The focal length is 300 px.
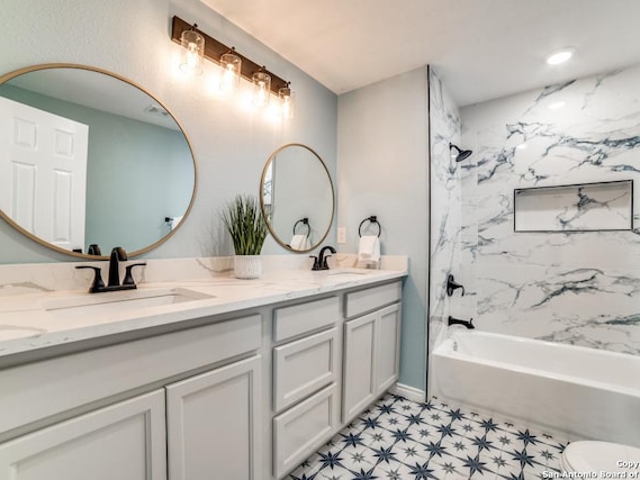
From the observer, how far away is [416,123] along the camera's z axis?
82.3 inches

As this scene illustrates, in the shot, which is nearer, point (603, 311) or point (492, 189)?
point (603, 311)

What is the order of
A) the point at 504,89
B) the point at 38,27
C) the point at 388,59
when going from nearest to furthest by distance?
the point at 38,27, the point at 388,59, the point at 504,89

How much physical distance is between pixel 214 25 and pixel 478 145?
224 centimetres

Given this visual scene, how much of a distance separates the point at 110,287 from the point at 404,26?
6.53ft

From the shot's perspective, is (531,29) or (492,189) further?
(492,189)

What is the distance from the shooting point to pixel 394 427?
1774 mm

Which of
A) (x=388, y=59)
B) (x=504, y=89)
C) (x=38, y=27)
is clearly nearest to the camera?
(x=38, y=27)

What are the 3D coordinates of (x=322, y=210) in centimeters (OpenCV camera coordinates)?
(2, -23, 236)

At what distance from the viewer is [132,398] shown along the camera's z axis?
2.68 feet

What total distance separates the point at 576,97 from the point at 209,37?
8.45ft

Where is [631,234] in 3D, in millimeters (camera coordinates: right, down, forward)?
(2149, -40, 1998)

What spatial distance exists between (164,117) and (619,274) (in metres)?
3.02

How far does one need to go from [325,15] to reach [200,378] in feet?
6.07

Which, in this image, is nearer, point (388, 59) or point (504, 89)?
point (388, 59)

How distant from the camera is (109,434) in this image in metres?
0.78

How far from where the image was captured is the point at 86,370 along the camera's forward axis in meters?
0.74

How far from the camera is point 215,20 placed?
1634 millimetres

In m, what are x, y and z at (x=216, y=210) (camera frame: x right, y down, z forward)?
(-0.57, -0.16, 1.65)

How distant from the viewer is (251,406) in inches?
43.5

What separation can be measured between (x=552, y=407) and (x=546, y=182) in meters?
1.60

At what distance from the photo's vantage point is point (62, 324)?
2.35 ft

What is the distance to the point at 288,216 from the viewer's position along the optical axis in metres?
2.10
